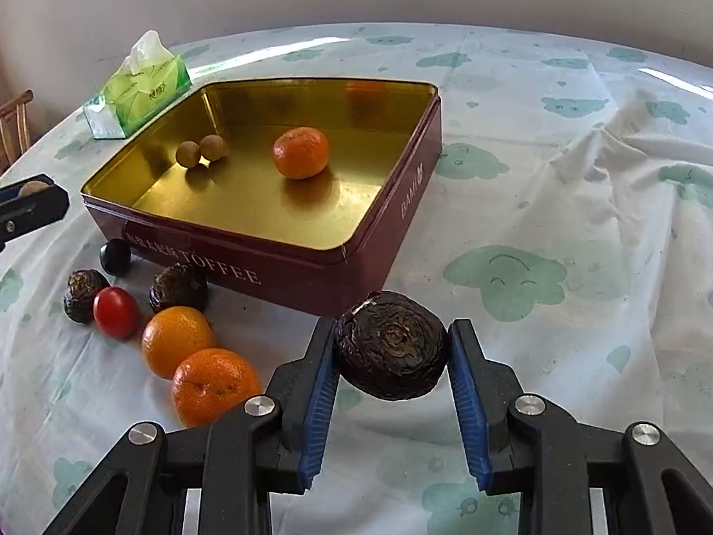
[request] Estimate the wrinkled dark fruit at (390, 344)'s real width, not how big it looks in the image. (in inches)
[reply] Approximately 1.3 inches
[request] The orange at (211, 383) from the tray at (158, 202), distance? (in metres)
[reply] Approximately 0.212 metres
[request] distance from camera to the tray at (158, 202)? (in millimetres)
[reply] Approximately 291 millimetres
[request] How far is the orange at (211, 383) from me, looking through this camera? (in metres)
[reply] Approximately 0.142 metres
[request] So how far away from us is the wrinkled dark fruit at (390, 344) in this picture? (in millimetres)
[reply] Approximately 106 millimetres
